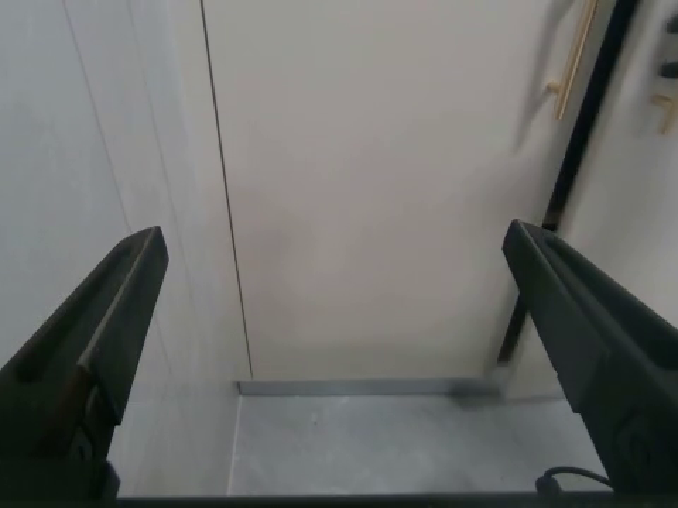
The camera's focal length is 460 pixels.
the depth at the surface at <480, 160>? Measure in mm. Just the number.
635
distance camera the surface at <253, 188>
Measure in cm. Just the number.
62.7
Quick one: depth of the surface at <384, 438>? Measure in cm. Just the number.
80.9
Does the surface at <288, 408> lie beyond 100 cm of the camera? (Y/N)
N
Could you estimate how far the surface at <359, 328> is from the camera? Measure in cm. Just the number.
82.0
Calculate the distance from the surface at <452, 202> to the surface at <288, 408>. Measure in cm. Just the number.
46.7
